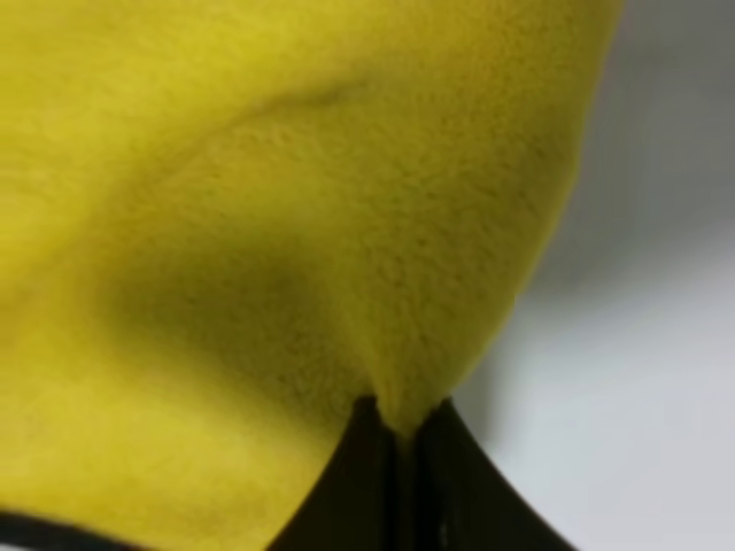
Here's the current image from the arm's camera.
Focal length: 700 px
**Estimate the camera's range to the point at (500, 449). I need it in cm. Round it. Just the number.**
18

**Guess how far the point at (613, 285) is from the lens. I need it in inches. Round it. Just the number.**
7

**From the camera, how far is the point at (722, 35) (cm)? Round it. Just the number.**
16

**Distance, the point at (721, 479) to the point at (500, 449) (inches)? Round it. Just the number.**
2

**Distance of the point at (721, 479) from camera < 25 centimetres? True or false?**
True

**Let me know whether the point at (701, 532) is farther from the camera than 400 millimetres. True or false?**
False

